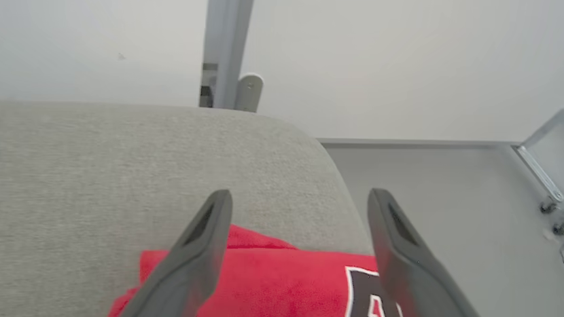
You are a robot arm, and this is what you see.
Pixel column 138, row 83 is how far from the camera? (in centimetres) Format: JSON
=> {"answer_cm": 47.8}
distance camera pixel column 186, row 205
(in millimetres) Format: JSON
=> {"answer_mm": 306}
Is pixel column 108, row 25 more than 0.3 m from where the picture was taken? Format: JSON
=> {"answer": true}
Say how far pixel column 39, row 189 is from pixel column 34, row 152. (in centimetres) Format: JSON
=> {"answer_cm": 4.5}
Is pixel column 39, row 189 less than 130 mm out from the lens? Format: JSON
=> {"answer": false}
